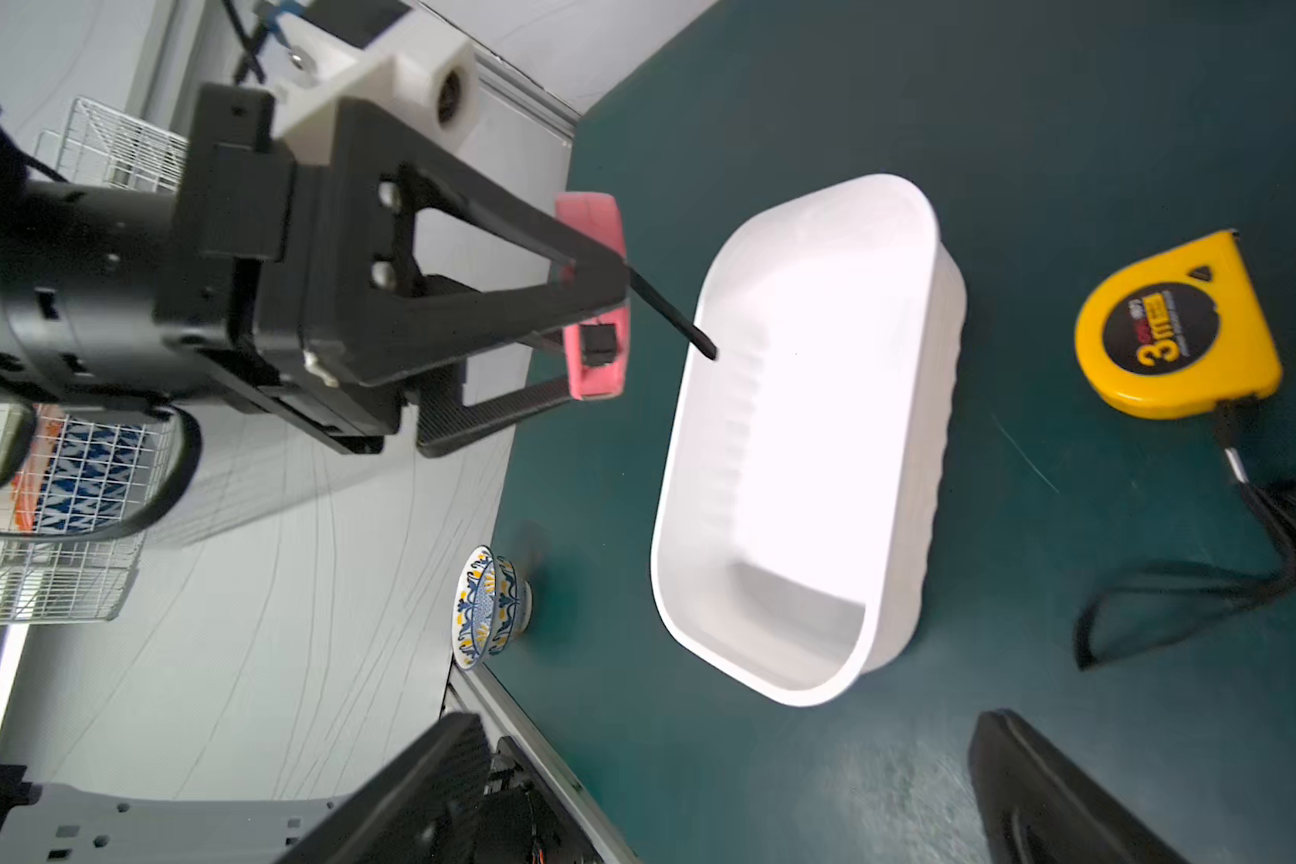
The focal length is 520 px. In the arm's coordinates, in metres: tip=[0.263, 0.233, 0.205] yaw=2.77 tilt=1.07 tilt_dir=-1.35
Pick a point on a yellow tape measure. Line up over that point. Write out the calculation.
Yellow tape measure: at (1178, 330)
Spot straight below the gripper: (1045, 700)
Offset right in the picture ~ 0.076 m
Offset up in the picture ~ 0.124 m
Picture right, in the arm's axes = (cos(yaw), sin(yaw)) = (cos(2.77), sin(2.77)) = (-0.932, 0.363)
Picture up, in the arm's axes = (-sin(yaw), cos(yaw)) = (-0.363, -0.932)
Move = offset right * picture right + offset up * picture up = 0.076 * (-0.932, 0.363) + 0.124 * (-0.363, -0.932) = (-0.116, -0.088) m
New position = tip + move = (0.263, 0.233) + (-0.116, -0.088) = (0.147, 0.145) m
Distance to move = sqrt((-0.116)**2 + (-0.088)**2) = 0.146 m
Lined up already (within 0.02 m)? 0.146 >= 0.02, so no
